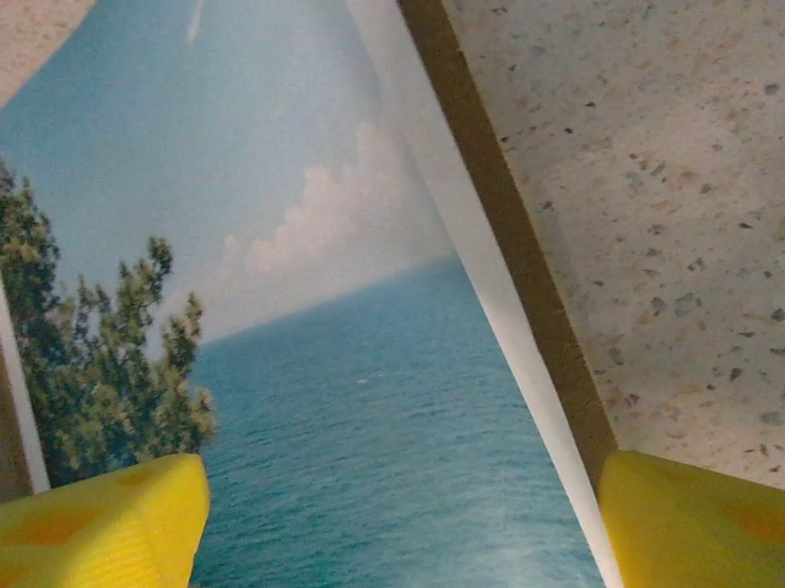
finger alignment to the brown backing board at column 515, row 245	right: 0.03 m, then up: 0.03 m
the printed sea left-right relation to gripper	left
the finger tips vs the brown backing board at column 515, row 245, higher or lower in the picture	lower
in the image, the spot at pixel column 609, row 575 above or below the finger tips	below
